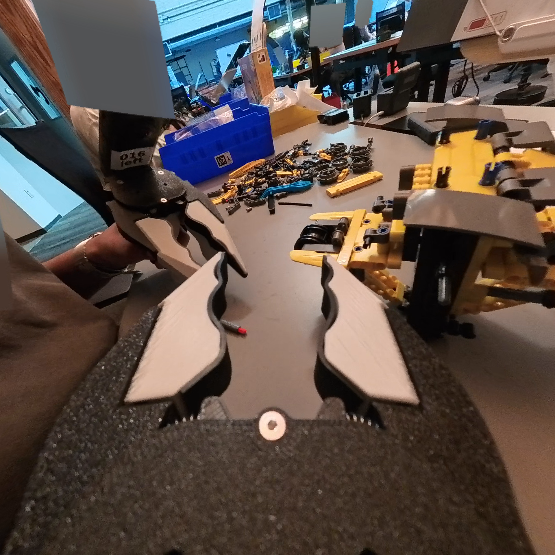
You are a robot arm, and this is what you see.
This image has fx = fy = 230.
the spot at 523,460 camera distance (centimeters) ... 12.2
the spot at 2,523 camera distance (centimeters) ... 14.5
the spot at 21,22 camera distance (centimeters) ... 115.3
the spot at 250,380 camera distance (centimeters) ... 19.1
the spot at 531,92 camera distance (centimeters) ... 215.0
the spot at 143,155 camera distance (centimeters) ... 23.5
